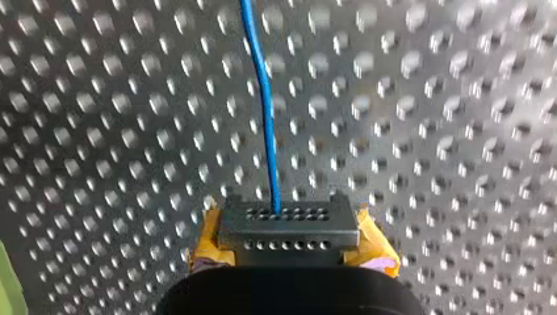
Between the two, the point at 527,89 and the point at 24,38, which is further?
the point at 24,38

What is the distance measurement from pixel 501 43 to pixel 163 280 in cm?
23.1

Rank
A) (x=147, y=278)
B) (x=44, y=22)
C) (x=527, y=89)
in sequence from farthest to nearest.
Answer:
(x=147, y=278) → (x=44, y=22) → (x=527, y=89)

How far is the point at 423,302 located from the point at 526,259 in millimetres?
60

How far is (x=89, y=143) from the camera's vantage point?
0.218 metres

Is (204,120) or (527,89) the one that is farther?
(204,120)

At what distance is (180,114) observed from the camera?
0.201 meters

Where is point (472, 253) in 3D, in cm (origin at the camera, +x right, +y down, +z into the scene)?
(10.2, 4.5, 21.1)

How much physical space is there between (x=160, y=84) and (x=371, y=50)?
0.332 feet

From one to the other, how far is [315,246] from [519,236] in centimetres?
14.2

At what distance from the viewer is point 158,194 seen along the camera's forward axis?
0.227 m

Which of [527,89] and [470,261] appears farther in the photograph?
[470,261]

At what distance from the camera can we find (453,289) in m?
0.225

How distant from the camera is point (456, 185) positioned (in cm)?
19.5

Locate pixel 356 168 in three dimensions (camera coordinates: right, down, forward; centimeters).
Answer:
(3.8, 0.0, 19.9)

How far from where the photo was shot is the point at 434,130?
0.184 m

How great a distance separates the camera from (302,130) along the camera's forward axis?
194 millimetres

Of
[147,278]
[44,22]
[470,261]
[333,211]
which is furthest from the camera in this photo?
[147,278]

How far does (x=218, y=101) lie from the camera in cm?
19.4

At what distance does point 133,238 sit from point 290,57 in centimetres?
15.1

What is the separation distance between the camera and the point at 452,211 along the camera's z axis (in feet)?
0.662

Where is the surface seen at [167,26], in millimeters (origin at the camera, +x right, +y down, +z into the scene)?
(-51, -65, 181)

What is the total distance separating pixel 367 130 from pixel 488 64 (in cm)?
5.7
